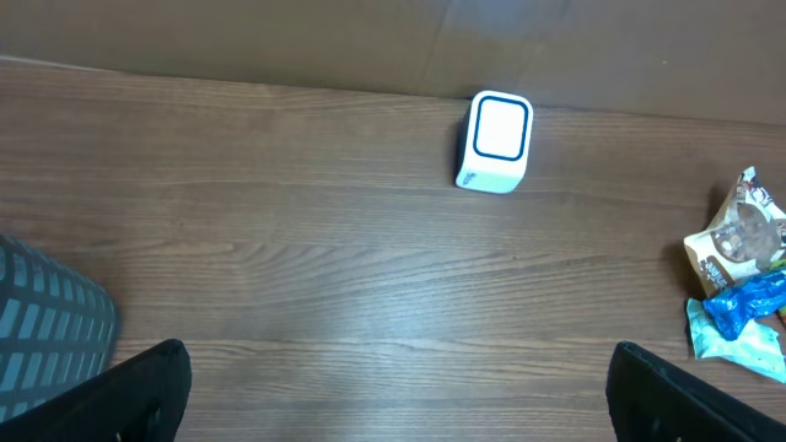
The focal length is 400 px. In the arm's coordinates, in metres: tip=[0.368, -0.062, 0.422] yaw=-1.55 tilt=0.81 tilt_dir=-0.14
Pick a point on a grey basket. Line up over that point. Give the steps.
Grey basket: pixel (58, 317)
Going straight down, the gripper lands at: (335, 363)
Offset right in the picture ≈ -0.238 m
Offset up in the picture ≈ 0.034 m
Picture right, in the arm's axes = (cos(yaw), sin(yaw)) = (cos(-1.55), sin(-1.55)) = (0.021, -1.000)
Picture up, in the arm's axes = (-sin(yaw), cos(yaw)) = (1.000, 0.021)
Move = offset right * picture right + offset up * picture up = -0.238 * (0.021, -1.000) + 0.034 * (1.000, 0.021) = (0.029, 0.239) m
Goal = tip + move = (0.368, -0.062) + (0.029, 0.239) = (0.397, 0.177) m
Length of the move = sqrt(0.029^2 + 0.239^2) = 0.241 m
Lined up before the move (within 0.02 m)? 0.241 >= 0.02, so no
